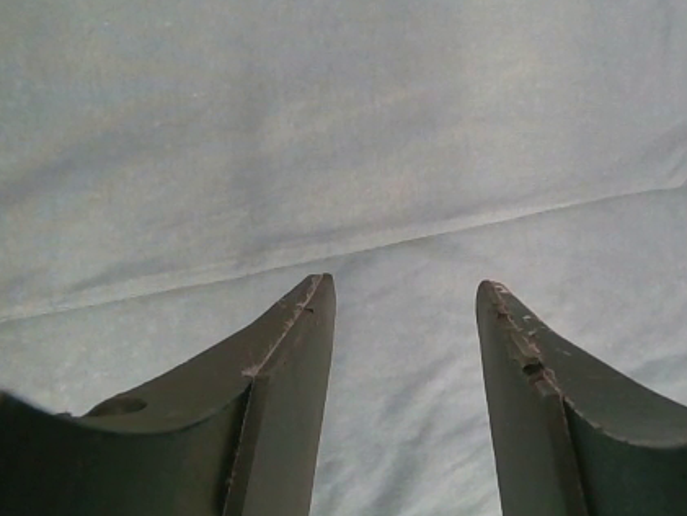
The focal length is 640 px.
Input: What distance is the surface at (643,226) from the camera at? Answer in centimeters. Reply in plain English.
Output: Close to 33.2 cm.
Input: What's the camera's distance to the surface at (588,56)? Answer in centimeters. Reply in plain English.
Output: The surface at (588,56) sits about 31.1 cm away.
Input: Where along the depth axis is the surface at (514,268), counting from the camera? Answer in centimeters. Reply in plain English.
Output: Somewhere near 31.7 cm.
Input: Need to know if the surface at (141,38) is further from the camera than the surface at (612,430).
Output: Yes
Input: How far off is the surface at (219,301) from whoever took this picture? Answer in centimeters. Reply in plain English.
Output: 28.6 cm from the camera.
Input: What's the distance to the surface at (580,214) from the camera position? Answer in centimeters. Reply in plain English.
Output: It's roughly 32.1 cm from the lens.
